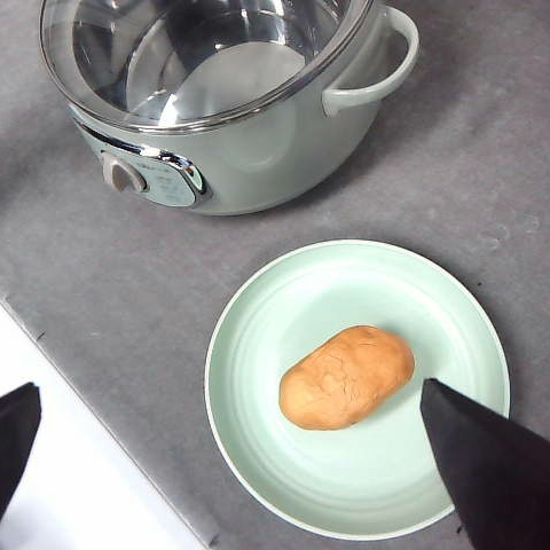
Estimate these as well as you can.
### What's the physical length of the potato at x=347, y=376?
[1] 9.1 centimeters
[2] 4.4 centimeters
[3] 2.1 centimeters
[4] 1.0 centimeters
[1]

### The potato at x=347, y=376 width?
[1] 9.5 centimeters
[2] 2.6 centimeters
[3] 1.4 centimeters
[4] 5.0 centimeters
[4]

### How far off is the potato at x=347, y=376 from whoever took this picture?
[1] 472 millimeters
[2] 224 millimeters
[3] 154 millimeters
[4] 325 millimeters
[4]

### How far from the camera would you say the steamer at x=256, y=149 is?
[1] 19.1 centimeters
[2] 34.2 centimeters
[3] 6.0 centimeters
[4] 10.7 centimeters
[2]

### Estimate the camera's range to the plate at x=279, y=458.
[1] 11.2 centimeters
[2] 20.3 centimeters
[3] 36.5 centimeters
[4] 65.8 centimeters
[3]

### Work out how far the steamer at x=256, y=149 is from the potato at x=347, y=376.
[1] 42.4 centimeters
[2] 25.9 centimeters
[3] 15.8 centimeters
[3]

